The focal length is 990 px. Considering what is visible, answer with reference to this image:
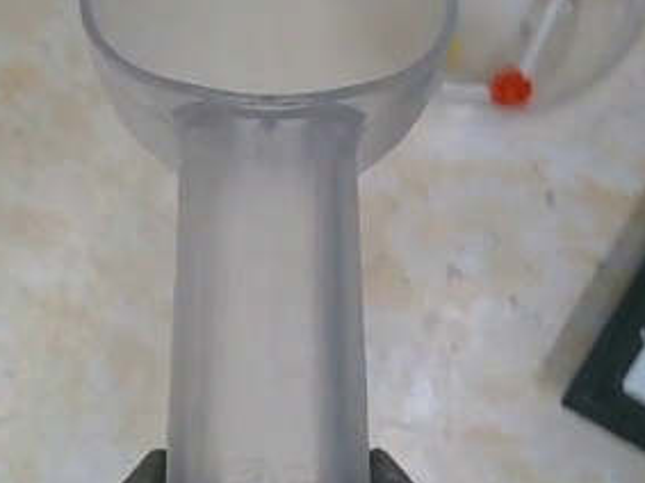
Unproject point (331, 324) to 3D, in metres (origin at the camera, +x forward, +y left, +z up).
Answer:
(0.125, -0.001, -0.011)

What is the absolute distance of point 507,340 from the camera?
0.343m

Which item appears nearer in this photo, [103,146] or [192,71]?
[192,71]

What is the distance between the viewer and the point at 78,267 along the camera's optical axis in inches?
13.04

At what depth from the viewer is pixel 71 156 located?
0.329 metres

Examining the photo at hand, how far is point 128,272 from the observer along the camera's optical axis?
1.091 ft

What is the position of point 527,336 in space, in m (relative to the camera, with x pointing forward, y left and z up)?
(0.344, -0.071, -0.033)

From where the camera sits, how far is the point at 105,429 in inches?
13.15

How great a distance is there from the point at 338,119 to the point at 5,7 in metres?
0.220

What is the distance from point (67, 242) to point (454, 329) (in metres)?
0.135

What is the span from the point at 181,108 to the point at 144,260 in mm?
194

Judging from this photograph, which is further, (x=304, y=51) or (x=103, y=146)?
(x=103, y=146)

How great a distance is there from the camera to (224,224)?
0.132 metres

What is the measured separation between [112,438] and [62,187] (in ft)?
0.285

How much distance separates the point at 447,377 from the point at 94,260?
0.418 ft

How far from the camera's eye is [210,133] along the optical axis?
14.0 cm

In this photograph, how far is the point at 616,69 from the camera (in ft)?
1.123

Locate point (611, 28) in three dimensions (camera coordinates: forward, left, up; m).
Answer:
(0.341, -0.097, 0.071)

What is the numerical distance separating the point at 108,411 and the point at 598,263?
177 mm

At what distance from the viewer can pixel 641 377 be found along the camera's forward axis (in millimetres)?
327
